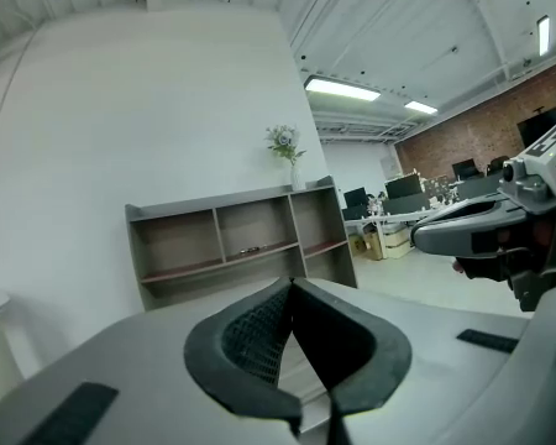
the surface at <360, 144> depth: 556.8 centimeters.
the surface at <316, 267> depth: 133.2 centimeters.
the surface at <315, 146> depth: 138.5 centimeters.
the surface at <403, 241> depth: 383.0 centimeters.
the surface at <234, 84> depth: 116.6 centimeters.
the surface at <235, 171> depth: 116.6 centimeters.
